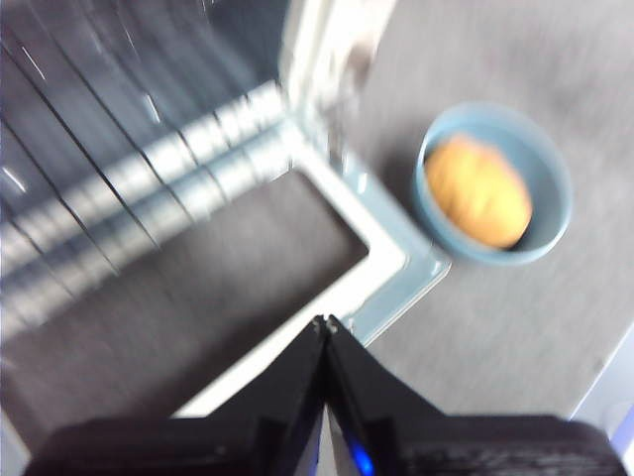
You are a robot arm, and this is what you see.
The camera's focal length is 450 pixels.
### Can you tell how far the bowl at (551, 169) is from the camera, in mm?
about 353mm

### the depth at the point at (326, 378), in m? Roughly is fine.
about 0.11m

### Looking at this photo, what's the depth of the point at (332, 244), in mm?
about 350mm

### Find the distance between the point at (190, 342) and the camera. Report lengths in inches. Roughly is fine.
about 12in

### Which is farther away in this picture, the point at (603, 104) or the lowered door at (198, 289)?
the point at (603, 104)

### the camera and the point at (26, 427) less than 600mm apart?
yes

